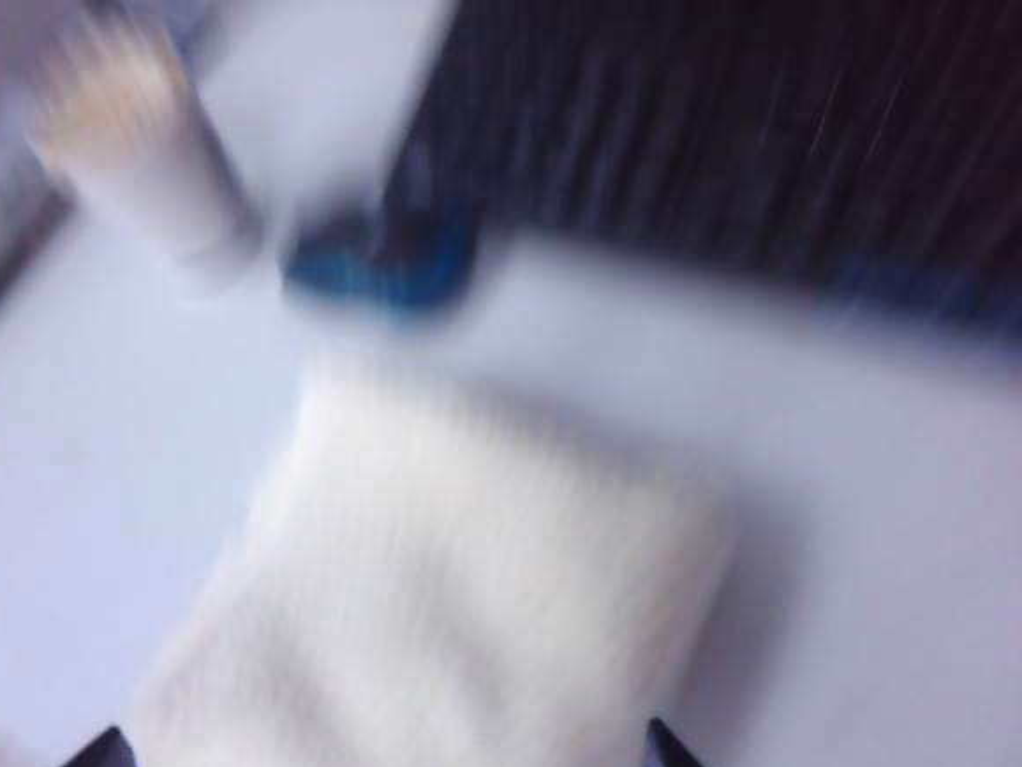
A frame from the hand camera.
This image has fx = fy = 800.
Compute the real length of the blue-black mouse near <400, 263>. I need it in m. about 0.086m
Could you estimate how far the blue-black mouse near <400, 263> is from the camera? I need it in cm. about 33.3cm
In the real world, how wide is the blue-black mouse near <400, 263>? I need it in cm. about 4.1cm
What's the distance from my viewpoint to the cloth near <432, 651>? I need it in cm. about 23.8cm
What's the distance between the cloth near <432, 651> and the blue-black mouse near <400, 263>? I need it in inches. about 6.5in
